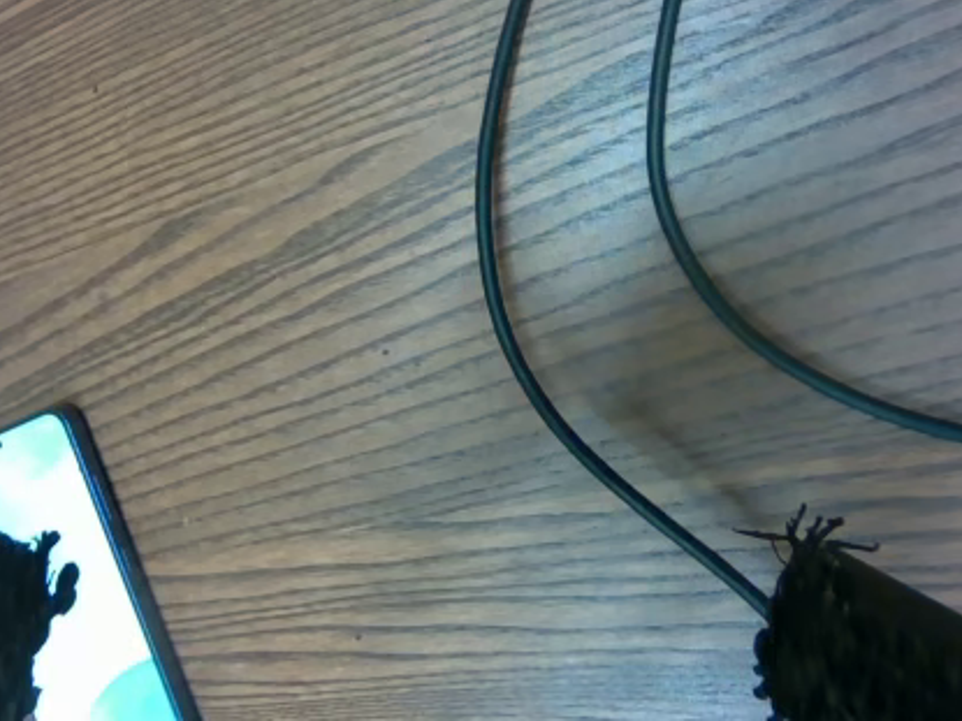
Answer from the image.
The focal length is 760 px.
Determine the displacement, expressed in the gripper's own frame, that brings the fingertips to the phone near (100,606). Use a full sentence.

The hand-frame displacement from the fingertips to the phone near (100,606) is 12.1 centimetres left, 15.3 centimetres down and 13.8 centimetres forward.

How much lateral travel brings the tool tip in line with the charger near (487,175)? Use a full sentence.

The horizontal offset in the image from the tool tip to the charger near (487,175) is 2.0 centimetres right.

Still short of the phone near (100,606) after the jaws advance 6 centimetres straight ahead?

yes

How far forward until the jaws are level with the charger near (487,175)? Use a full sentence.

Projected onto the approach axis, the distance from the fingertips to the charger near (487,175) comes to 14.8 centimetres.

